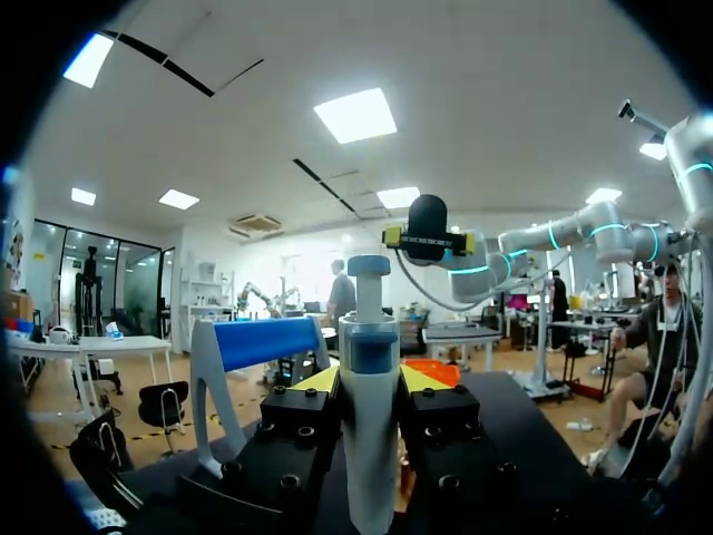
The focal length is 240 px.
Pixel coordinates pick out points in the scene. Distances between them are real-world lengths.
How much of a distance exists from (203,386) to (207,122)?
234.0 cm

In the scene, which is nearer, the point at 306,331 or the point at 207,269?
the point at 306,331

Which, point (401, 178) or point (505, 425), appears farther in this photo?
point (401, 178)

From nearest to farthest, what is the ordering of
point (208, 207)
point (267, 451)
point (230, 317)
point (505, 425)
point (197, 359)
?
1. point (267, 451)
2. point (197, 359)
3. point (505, 425)
4. point (208, 207)
5. point (230, 317)

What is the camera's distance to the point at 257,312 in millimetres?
3576

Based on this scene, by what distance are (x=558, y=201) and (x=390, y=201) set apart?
3.02 metres

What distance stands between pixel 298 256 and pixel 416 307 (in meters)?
3.56

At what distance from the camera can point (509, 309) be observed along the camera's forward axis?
464.5cm

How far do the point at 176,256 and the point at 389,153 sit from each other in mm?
4421

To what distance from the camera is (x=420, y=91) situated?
142.4 centimetres

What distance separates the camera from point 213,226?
4009mm

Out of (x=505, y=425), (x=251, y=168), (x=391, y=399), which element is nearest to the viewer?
(x=391, y=399)

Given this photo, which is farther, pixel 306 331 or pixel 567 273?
pixel 567 273

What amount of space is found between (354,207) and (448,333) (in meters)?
2.60

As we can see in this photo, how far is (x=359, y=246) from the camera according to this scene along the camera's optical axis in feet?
18.79

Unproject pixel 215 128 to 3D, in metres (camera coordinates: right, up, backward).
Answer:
(-1.442, 1.425, -1.553)

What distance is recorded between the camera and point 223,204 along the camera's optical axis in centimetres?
313.7

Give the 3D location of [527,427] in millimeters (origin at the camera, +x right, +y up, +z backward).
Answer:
(365, -339, -368)

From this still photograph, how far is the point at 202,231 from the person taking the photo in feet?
13.42

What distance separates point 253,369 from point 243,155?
10.023 feet

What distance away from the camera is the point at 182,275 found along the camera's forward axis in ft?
11.68

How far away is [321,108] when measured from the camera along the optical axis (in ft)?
5.07

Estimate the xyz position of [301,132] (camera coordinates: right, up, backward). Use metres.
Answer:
(-0.635, 1.404, -1.883)
